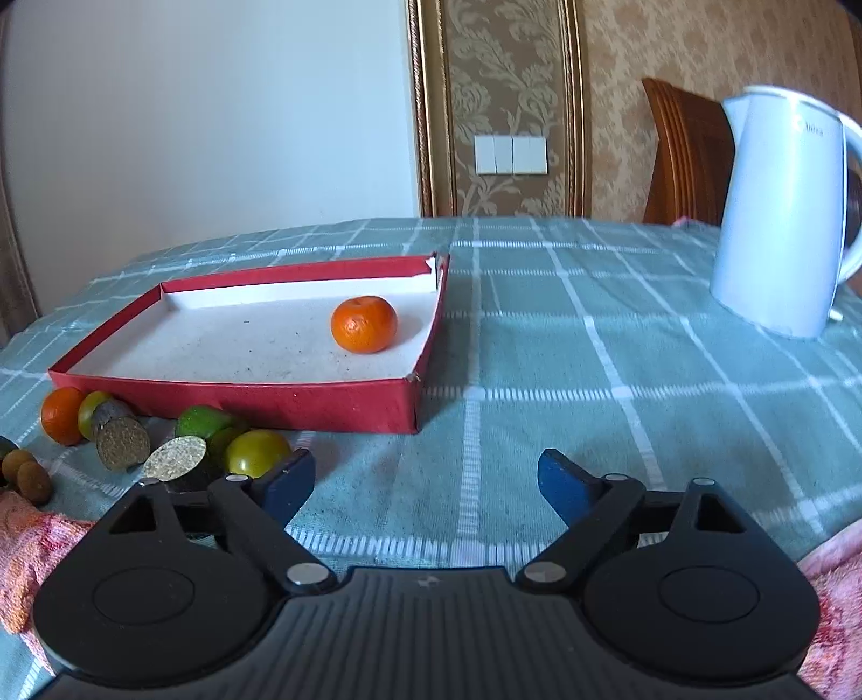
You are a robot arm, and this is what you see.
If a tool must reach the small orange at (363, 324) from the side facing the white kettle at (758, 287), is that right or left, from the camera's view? Right
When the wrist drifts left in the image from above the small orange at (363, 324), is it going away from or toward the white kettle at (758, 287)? Away from
